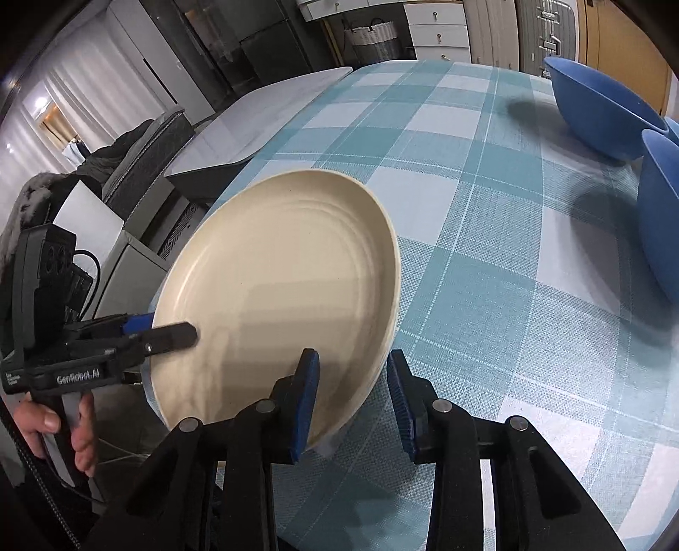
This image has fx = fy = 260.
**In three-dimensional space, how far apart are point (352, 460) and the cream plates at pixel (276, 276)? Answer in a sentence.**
It's about 126 mm.

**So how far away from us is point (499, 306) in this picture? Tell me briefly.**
Looks like 140 mm.

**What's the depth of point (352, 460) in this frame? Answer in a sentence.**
That's 126 mm.

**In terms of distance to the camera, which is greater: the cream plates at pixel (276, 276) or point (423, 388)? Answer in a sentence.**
The farther one is the cream plates at pixel (276, 276).

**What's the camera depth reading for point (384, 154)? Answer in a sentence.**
Point (384, 154) sits about 226 mm away.

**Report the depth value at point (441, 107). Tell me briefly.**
Roughly 247 mm.

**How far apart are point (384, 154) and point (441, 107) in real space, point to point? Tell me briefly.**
About 125 mm apart.

